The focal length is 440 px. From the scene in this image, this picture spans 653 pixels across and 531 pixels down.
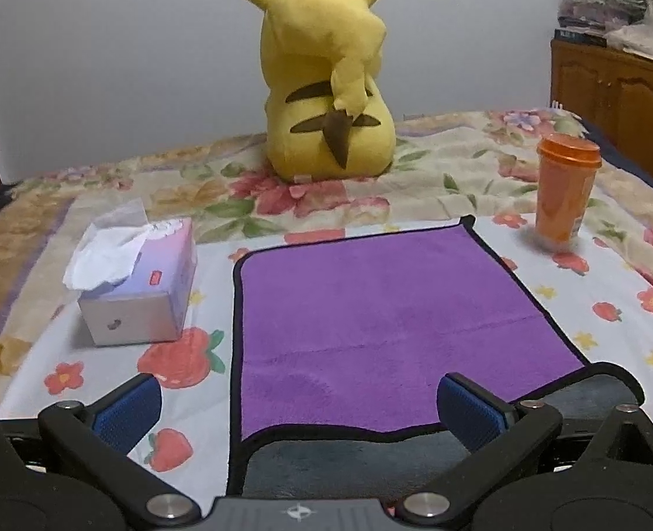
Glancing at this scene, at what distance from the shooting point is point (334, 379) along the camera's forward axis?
13.25 inches

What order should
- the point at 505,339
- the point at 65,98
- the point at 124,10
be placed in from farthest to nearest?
1. the point at 65,98
2. the point at 124,10
3. the point at 505,339

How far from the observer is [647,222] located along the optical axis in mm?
606

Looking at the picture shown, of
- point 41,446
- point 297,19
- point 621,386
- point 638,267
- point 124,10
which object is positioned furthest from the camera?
point 124,10

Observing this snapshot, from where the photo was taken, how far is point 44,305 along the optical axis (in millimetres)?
456

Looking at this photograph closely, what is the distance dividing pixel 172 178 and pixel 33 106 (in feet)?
3.98

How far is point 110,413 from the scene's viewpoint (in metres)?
0.10

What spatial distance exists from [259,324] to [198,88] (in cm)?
147.8

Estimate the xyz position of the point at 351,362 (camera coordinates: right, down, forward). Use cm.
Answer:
(2.1, 7.9, 35.3)

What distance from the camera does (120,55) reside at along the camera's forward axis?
4.763ft

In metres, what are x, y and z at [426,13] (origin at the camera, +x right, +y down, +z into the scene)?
(0.431, -1.056, 1.574)

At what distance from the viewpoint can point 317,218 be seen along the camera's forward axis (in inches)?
25.76

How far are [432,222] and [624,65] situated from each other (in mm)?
1429

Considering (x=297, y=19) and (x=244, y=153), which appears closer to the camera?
(x=297, y=19)

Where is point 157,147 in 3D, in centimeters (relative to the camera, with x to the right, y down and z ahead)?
(-70.0, -49.6, 167.8)

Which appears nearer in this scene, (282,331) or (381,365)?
(381,365)

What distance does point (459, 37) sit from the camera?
164.4cm

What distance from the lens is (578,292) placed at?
426 mm

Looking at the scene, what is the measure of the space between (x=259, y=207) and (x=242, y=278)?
0.24m

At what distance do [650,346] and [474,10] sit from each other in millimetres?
1753

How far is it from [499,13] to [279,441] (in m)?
2.00

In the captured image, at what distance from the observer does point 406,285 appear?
443mm

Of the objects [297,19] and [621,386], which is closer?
[621,386]
